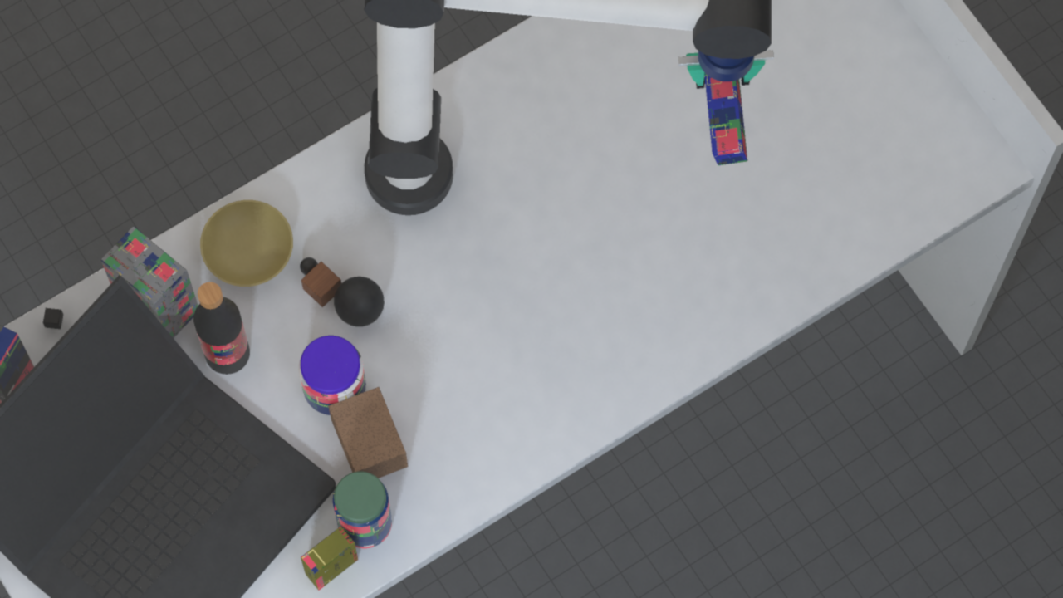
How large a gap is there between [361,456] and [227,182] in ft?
3.57

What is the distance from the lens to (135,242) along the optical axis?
143.55 inches

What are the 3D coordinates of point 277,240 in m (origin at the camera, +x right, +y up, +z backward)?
(-0.339, 0.078, -3.806)

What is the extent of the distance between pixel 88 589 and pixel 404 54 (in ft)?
2.69

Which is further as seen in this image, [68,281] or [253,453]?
[68,281]

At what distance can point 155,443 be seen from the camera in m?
3.71

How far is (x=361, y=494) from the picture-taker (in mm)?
3561

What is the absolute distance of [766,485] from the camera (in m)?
4.45

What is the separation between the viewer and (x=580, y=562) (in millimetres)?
4409

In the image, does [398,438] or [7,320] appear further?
[7,320]

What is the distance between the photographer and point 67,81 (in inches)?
184.34

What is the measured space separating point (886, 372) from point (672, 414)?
348mm

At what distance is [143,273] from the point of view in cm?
363.2

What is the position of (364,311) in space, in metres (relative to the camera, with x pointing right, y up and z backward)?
(-0.219, -0.017, -3.721)

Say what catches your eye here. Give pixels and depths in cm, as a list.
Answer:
- laptop (142, 468): 369.4 cm
- bowl (247, 242): 380.9 cm

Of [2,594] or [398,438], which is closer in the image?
[398,438]

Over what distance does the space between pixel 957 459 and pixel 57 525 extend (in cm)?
151.5

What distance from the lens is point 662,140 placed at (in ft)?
12.68
